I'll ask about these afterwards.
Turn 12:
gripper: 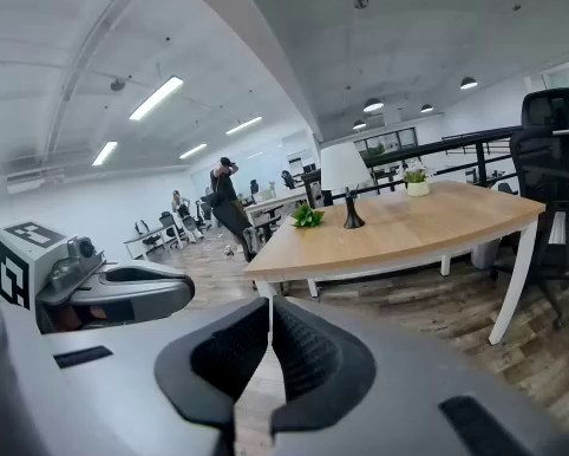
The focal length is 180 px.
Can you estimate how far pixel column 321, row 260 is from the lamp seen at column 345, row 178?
approx. 0.33 metres
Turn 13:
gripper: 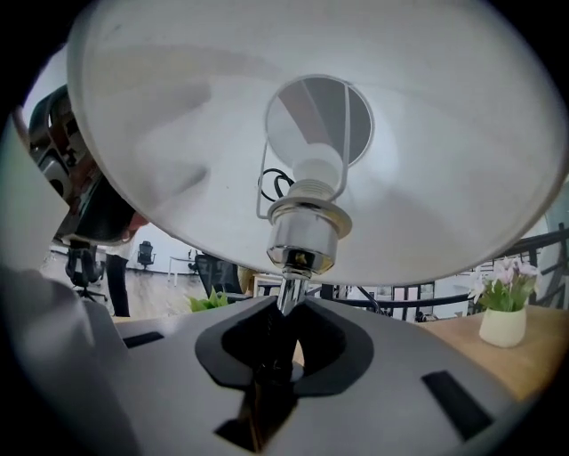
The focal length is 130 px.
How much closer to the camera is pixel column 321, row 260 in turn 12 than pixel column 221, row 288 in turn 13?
0.49 metres
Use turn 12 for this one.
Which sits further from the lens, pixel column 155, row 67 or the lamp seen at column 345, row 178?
pixel column 155, row 67
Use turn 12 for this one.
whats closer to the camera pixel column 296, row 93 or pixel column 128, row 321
pixel column 128, row 321
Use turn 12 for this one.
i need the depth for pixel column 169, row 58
approx. 2.03 metres
